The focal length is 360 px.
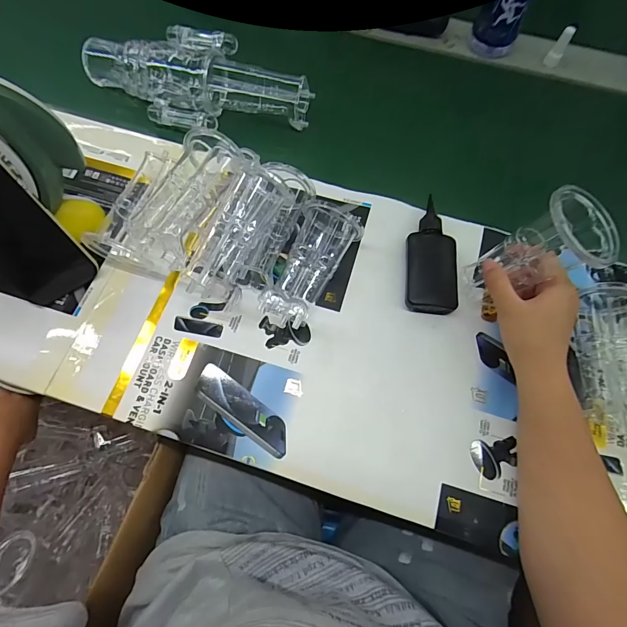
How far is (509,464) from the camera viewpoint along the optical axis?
35.2 centimetres

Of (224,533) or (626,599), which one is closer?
(626,599)

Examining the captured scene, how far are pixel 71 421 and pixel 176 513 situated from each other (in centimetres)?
26.9

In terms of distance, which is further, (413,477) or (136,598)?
(136,598)

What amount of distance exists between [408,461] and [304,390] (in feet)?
0.400

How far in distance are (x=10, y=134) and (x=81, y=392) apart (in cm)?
23.9

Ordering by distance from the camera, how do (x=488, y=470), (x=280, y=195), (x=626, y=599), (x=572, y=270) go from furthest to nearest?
(x=572, y=270) > (x=280, y=195) > (x=488, y=470) > (x=626, y=599)

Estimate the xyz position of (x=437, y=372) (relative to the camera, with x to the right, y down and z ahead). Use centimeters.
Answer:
(13.0, 6.2, 38.1)

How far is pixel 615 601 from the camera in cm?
26.5

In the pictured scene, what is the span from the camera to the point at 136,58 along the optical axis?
0.459 meters

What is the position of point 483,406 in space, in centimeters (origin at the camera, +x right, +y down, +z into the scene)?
(17.4, 9.6, 37.3)

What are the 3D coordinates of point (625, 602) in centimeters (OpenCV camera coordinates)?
(22.5, 20.9, 26.3)

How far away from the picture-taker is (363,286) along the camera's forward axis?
412 mm

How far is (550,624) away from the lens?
29.2 centimetres

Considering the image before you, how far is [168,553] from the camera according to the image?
0.423 metres

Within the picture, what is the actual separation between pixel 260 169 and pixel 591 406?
0.410 m

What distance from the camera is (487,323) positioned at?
1.332 ft

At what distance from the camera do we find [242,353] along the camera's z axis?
383 mm

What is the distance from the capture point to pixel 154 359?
379mm

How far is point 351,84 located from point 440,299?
502mm

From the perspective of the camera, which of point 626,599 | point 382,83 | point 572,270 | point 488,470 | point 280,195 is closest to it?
point 626,599

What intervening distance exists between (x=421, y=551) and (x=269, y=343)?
32.5 cm

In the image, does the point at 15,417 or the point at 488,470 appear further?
the point at 15,417
